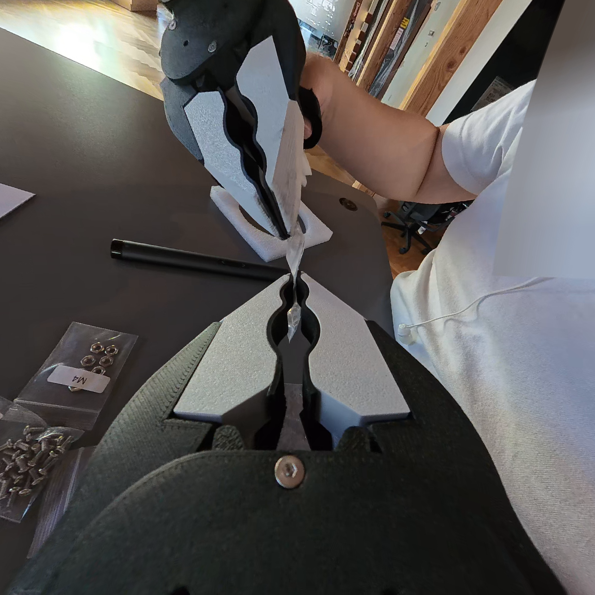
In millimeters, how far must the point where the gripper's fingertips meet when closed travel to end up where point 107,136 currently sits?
328

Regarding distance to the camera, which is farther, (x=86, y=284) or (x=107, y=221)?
(x=107, y=221)

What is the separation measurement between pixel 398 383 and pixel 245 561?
0.171ft

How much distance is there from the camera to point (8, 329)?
0.509 feet

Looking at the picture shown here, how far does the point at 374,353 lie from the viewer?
0.08 metres

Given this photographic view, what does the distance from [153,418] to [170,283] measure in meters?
0.17

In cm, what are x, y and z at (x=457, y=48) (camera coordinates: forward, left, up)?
(160.9, -102.9, 160.4)

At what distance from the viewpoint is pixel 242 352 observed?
0.272ft

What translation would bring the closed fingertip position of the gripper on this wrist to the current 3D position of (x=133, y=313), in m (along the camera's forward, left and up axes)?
(0.036, 0.123, -0.026)

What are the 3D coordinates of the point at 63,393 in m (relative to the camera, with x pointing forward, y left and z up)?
(0.147, 0.137, -0.056)

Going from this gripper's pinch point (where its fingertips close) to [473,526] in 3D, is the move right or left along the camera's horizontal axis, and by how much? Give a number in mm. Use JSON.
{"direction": "right", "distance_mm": 31}

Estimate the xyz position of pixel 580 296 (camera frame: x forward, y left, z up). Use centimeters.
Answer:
(16.8, -19.0, 0.1)

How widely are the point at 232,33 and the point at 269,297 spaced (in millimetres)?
147

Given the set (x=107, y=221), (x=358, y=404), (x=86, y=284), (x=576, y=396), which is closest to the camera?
(x=358, y=404)

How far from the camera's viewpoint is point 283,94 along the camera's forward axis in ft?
0.41

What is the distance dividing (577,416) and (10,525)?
0.974 feet

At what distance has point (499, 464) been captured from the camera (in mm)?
164

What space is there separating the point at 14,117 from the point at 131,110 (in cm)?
13.6

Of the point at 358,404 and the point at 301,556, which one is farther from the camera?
the point at 358,404

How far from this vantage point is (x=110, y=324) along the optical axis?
178mm

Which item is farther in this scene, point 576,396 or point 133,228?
point 133,228

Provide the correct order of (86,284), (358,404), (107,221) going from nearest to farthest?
(358,404), (86,284), (107,221)

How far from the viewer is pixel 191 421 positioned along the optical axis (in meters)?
0.06

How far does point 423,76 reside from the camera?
172.7 centimetres

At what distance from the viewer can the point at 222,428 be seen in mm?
61

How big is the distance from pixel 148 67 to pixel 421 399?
4.51m

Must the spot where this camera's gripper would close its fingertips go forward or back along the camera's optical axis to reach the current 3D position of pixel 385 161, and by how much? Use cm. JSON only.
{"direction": "forward", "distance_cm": 16.9}
